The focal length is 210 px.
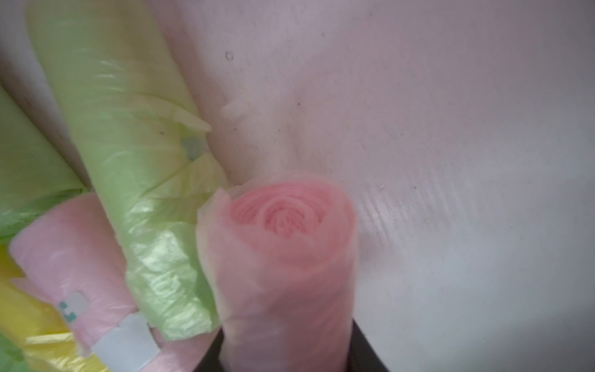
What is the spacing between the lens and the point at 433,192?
0.113 m

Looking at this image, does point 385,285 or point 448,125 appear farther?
point 385,285

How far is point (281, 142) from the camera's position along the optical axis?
0.387 feet

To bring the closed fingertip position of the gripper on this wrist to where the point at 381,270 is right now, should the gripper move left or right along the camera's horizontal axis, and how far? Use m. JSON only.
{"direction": "right", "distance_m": 0.057}

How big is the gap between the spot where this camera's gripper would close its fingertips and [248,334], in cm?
4.1

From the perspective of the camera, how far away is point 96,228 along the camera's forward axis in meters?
0.112

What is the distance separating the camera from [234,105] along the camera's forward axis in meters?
0.117

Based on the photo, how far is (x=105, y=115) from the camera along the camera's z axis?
0.087 metres

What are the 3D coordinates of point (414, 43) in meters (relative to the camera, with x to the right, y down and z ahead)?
(0.061, -0.064, 0.100)

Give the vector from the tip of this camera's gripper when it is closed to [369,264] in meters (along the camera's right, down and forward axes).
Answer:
(0.049, -0.006, 0.032)

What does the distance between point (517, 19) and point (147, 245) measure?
18.7 cm

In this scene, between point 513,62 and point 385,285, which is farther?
point 385,285

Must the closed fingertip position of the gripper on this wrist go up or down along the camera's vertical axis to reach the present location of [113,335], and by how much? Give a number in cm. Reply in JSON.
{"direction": "down", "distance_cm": 2.2}

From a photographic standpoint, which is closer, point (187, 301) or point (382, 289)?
point (187, 301)

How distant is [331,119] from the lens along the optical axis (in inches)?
4.40

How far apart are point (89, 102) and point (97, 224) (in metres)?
0.062

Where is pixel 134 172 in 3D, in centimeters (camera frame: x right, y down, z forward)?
(-6.4, -0.5, 8.8)

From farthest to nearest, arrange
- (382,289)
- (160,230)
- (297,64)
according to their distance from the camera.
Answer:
(382,289) → (297,64) → (160,230)

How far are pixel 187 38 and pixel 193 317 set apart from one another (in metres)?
0.133

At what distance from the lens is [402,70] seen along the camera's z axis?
0.337 ft

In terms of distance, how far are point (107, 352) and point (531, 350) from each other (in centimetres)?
24.1

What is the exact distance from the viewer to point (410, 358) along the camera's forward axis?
137mm

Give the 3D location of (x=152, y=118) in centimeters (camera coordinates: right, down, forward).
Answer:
(-5.8, -2.7, 9.0)

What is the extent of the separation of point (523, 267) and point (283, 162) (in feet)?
0.470

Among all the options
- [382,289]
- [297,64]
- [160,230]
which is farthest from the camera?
[382,289]

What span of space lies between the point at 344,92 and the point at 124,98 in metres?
0.101

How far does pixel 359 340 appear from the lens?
0.067 m
